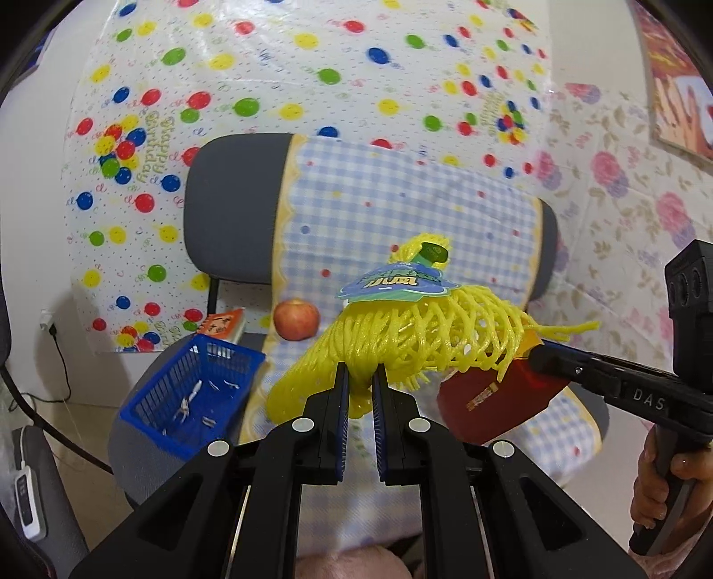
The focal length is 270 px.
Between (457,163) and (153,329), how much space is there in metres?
0.906

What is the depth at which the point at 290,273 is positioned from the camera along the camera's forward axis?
0.473 m

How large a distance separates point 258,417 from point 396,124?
2.071 feet

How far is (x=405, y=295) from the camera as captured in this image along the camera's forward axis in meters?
0.127

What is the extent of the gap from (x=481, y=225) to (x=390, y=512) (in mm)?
530

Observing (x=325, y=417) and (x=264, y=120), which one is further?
(x=264, y=120)

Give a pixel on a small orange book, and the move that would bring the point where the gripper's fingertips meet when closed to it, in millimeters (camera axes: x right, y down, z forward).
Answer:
(223, 325), offset (-224, 3, 286)

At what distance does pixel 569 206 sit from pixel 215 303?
100.2 cm

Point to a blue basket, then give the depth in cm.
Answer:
(192, 392), 29.9 cm

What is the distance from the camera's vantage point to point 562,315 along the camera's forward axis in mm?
700

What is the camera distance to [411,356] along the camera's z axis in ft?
0.398

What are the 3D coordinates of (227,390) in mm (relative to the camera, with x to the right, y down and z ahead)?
(-174, 116, 322)

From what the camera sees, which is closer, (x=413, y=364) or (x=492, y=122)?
(x=413, y=364)

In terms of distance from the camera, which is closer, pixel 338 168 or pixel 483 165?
pixel 338 168

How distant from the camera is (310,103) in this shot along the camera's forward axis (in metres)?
0.451

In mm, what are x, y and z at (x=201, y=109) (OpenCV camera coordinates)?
(-314, -385, 378)

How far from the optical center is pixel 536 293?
0.588 meters

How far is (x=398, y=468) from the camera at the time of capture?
65 mm

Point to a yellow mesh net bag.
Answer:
(410, 330)

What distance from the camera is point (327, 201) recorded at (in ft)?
1.457
